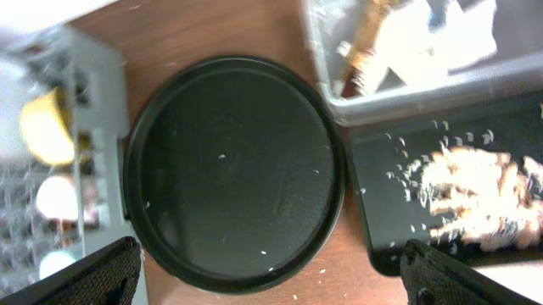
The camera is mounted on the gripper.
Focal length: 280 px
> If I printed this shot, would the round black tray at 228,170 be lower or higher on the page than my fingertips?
The round black tray at 228,170 is higher in the shot.
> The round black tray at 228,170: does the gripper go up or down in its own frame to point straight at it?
Move down.
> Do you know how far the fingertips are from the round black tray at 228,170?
344 mm away.
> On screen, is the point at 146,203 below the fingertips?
No.
